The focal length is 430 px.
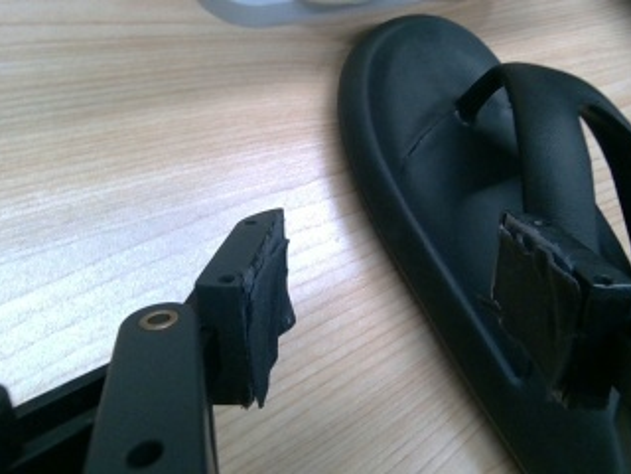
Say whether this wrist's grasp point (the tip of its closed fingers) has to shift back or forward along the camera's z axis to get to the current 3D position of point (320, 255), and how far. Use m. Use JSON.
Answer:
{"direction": "forward", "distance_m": 0.059}

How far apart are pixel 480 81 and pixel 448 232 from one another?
72 millimetres

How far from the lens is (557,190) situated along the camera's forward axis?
0.14 meters

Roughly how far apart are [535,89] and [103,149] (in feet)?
0.53

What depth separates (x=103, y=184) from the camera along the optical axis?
15.4cm

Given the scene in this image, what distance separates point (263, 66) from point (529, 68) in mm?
114

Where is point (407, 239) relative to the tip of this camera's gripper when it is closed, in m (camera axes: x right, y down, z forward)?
(0.017, -0.001, 0.053)

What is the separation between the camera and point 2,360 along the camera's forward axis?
0.13 meters

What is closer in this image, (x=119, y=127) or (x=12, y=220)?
(x=12, y=220)

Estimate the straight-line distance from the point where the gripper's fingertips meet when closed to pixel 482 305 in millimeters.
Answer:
66

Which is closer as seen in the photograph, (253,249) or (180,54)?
(253,249)

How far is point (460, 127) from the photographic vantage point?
0.645 feet

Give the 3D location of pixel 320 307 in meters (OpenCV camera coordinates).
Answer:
(0.002, 0.026, 0.163)

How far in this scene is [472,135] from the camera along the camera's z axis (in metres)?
0.20

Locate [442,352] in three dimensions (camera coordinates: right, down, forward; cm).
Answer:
(5.2, 4.7, 17.2)

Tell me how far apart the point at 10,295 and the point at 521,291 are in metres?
0.14

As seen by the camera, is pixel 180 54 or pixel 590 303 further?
pixel 180 54

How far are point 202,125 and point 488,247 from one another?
0.415ft

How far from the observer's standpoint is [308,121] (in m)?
0.19

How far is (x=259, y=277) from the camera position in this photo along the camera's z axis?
81mm

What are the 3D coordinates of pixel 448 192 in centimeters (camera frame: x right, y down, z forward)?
(5.8, -1.9, 18.1)

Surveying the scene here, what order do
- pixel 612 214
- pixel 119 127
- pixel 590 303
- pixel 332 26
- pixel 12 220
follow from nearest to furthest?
pixel 590 303
pixel 12 220
pixel 119 127
pixel 332 26
pixel 612 214

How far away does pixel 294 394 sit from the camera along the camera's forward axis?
150 mm

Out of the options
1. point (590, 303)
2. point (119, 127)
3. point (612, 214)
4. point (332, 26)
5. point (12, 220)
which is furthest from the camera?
point (612, 214)

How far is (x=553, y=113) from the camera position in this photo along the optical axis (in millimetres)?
153

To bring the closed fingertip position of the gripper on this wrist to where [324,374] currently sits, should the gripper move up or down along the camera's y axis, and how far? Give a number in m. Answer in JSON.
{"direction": "down", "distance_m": 0.048}

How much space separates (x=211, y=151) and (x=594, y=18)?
0.31m
